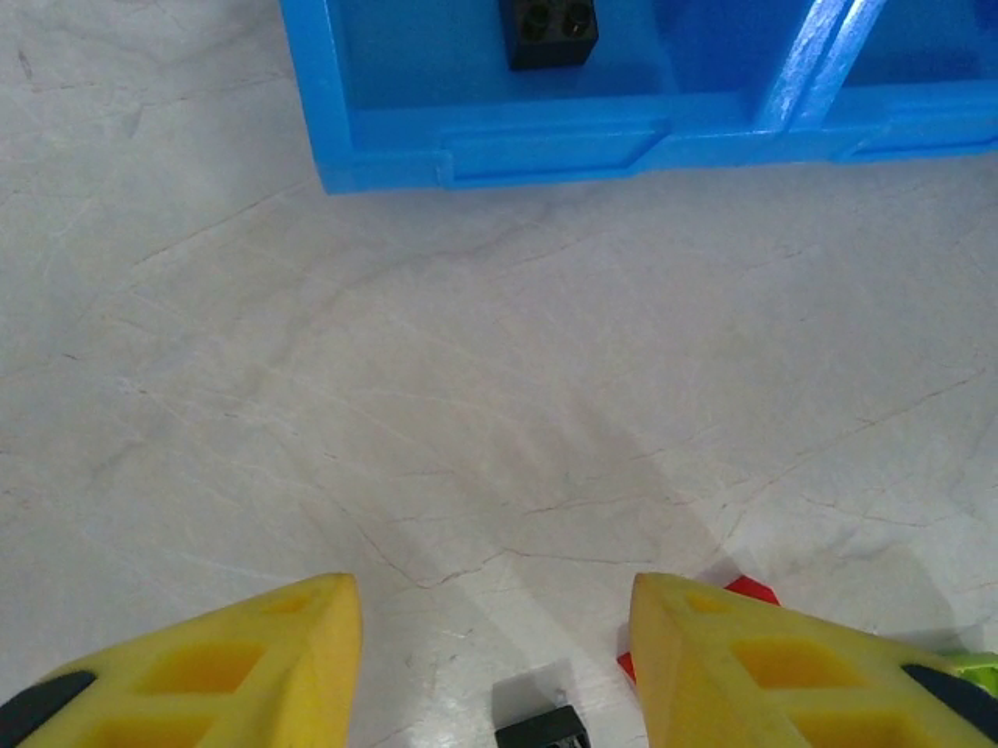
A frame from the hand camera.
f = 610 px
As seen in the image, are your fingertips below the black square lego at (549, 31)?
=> yes
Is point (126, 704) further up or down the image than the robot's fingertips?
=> down
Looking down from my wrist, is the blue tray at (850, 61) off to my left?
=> no
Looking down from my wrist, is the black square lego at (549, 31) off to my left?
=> no
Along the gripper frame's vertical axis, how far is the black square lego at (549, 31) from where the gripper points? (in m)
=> 0.089 meters up
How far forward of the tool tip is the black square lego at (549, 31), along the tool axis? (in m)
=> 0.195 meters
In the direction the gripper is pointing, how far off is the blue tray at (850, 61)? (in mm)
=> 139 millimeters
